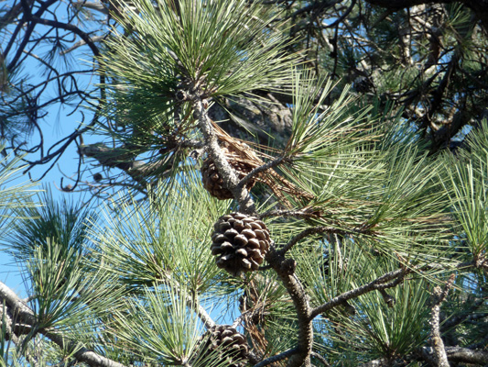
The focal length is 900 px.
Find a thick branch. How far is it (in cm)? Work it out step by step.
Position in the image: (363, 291)
Endpoints: (310, 314), (406, 272)
Size in the image = √((406 - 310)² + (314 - 272)²) = 105 px
Actual size ≈ 17.7 cm
Distance = focal length · actual size / size in the image = 900 · 17.7 / 105 = 151.7 cm
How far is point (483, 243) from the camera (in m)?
1.452
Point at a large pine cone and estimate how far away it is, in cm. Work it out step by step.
Position in the image: (240, 242)
Endpoints: (235, 275), (244, 214)
Size in the image = √((244 - 235)² + (275 - 214)²) = 62 px
Actual size ≈ 9.7 cm
Distance = focal length · actual size / size in the image = 900 · 9.7 / 62 = 140.8 cm
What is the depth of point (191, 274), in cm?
177.4
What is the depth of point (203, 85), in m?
1.592
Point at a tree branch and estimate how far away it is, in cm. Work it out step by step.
Position in the image: (222, 160)
Endpoints: (192, 96), (248, 213)
Size in the image = √((248 - 192)² + (213 - 96)²) = 130 px
Actual size ≈ 21.5 cm
Distance = focal length · actual size / size in the image = 900 · 21.5 / 130 = 148.8 cm
